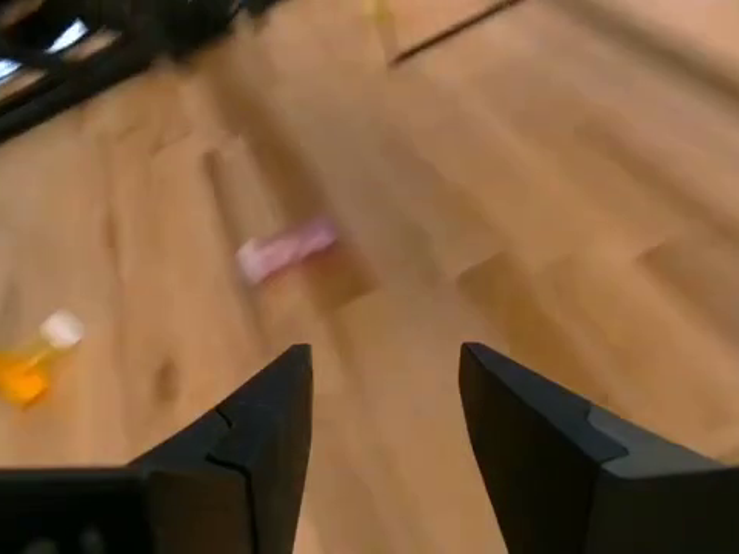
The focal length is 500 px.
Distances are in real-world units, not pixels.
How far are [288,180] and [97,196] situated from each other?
20.3 cm

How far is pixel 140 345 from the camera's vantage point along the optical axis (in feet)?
1.127

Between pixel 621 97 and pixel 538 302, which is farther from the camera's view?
pixel 621 97

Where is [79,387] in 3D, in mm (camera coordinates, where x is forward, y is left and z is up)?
(335, 202, -77)

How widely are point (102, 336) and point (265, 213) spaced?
152 millimetres

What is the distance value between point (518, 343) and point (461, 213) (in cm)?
10.3

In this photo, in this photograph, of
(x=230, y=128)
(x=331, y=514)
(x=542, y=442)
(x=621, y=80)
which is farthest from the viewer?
(x=230, y=128)

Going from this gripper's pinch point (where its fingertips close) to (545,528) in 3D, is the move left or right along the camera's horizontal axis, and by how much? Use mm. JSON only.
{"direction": "right", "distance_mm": 20}

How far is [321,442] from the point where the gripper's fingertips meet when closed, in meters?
0.182

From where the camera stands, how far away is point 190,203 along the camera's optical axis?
420 mm

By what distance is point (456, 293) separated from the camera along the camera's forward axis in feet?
1.003

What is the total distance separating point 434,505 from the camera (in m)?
0.242

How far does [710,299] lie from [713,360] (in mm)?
35

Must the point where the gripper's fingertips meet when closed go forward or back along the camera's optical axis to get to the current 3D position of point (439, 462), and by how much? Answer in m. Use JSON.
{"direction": "forward", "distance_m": 0.143}

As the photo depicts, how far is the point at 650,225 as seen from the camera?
29.9cm

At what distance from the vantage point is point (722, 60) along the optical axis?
14.07 inches

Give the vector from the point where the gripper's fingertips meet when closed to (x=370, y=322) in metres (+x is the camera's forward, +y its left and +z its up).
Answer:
(0.199, 0.005, -0.009)

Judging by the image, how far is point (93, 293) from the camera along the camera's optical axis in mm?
387

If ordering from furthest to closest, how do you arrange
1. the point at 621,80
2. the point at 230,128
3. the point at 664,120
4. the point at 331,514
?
the point at 230,128 > the point at 621,80 > the point at 664,120 > the point at 331,514

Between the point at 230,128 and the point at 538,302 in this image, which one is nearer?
the point at 538,302

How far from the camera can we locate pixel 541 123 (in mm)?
368

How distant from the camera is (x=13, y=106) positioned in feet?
1.935

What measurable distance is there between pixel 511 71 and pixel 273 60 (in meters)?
0.252

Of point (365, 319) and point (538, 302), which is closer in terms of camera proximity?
point (538, 302)

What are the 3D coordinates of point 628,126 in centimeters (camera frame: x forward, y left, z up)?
(34.5, -17.6, 10.2)

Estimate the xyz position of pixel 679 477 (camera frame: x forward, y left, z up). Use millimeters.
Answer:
(47, -29, -19)

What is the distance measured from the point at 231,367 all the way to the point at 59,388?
0.135 meters
